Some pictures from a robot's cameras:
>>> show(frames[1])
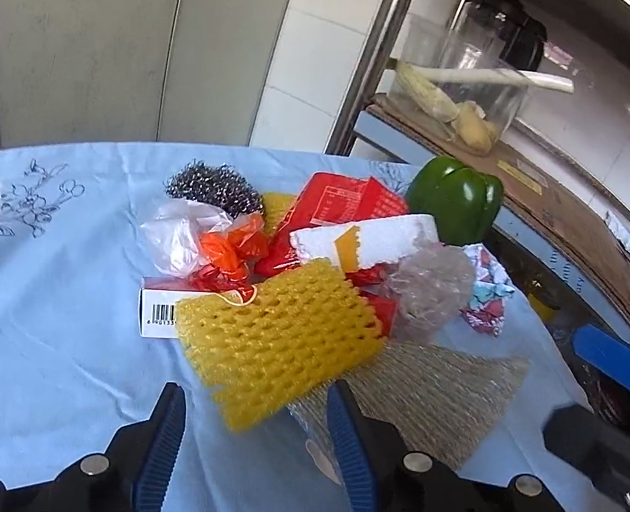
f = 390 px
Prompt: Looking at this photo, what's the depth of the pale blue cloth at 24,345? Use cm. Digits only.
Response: 15

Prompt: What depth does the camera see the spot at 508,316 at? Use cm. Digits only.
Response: 32

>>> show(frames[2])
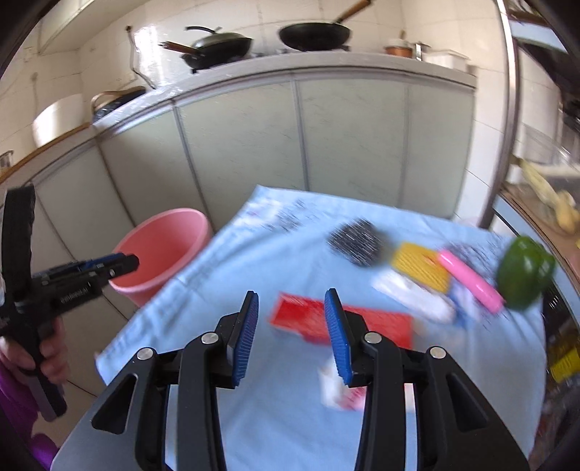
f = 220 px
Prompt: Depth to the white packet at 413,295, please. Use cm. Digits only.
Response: 21

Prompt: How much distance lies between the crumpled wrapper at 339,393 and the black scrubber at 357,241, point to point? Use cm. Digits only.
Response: 17

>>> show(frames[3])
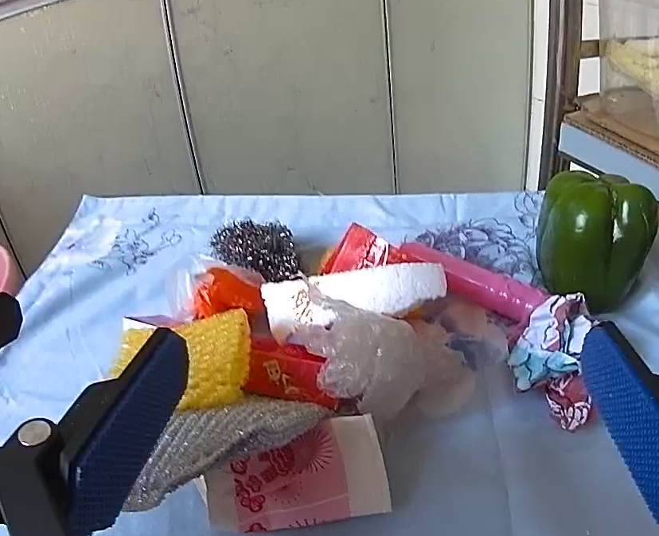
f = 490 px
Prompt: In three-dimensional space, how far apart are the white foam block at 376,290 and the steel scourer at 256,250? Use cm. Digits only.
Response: 11

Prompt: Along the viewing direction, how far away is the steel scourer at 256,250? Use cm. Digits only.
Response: 33

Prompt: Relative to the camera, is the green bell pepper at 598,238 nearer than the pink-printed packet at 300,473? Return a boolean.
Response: false

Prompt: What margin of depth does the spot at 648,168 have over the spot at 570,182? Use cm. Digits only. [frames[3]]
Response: 11

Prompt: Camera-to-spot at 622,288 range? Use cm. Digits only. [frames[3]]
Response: 26

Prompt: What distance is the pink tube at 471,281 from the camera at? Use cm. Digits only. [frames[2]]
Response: 20

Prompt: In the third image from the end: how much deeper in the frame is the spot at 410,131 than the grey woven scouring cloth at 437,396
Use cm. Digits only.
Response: 37

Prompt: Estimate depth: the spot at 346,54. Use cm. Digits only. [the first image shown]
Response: 89

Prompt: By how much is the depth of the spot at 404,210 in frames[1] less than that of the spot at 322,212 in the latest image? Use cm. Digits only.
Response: 17

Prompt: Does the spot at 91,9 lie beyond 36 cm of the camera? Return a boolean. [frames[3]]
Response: true

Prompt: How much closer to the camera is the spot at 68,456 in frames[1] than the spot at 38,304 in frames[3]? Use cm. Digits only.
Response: 22

